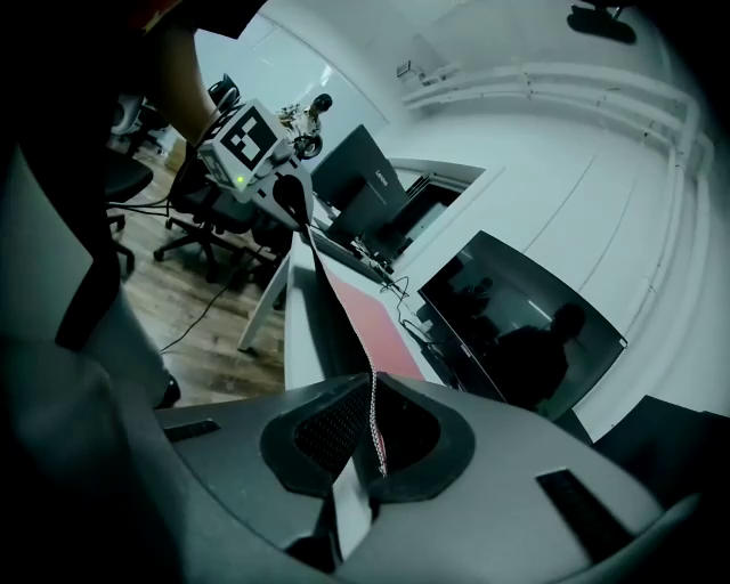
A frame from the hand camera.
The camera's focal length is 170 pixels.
the surface at x=424, y=318 depth: 0.74 m.
3D dist the surface at x=489, y=196 to the surface at x=509, y=280: 0.73 m.
camera depth of the surface at x=420, y=181: 1.67 m.
the surface at x=242, y=374 z-depth: 0.73 m.
the surface at x=489, y=196 camera distance: 0.86 m.
